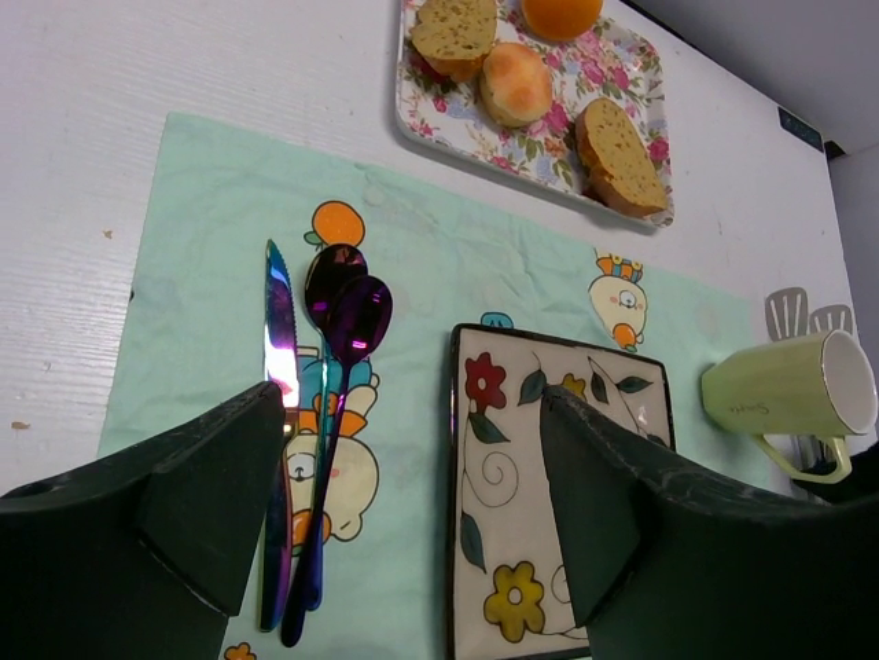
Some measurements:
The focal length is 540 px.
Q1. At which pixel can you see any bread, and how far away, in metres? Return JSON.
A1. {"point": [621, 157], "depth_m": 0.462}

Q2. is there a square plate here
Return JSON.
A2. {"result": true}

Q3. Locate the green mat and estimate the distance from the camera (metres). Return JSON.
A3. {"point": [206, 206], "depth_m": 0.313}

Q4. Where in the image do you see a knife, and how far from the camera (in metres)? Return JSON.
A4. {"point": [279, 345], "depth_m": 0.316}

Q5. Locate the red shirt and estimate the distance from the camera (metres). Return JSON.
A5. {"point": null, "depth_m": null}

